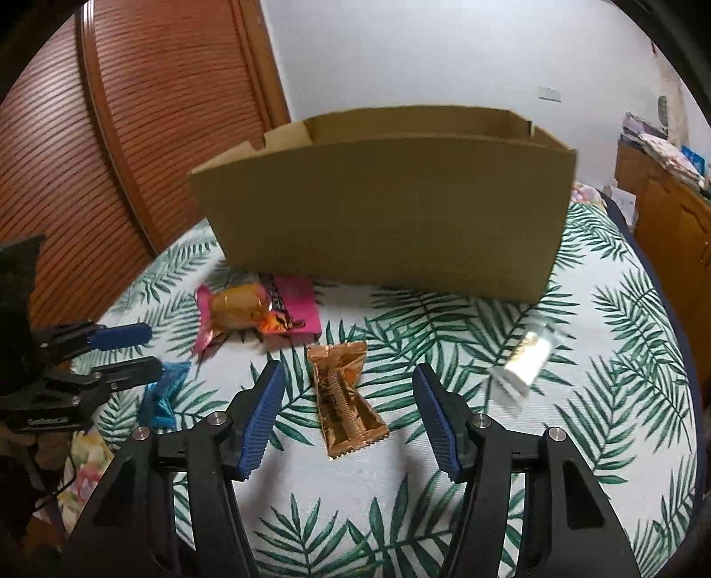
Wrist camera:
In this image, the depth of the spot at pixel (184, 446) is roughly 6 cm.
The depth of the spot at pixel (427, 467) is 12 cm.
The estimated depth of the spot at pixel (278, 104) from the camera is 170 cm.
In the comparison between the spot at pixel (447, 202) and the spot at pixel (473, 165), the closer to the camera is the spot at pixel (473, 165).
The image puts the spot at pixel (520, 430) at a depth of 12 cm.
